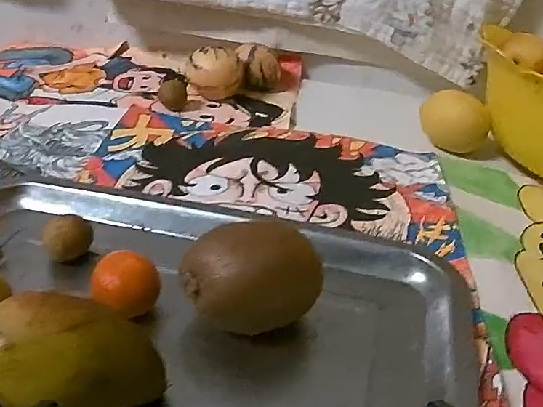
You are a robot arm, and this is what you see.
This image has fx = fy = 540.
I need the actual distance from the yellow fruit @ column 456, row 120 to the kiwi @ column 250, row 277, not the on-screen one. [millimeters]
About 293 millimetres.

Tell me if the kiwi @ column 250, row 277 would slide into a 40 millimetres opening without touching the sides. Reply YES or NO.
NO

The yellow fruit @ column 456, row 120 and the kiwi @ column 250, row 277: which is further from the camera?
The yellow fruit is the more distant one.

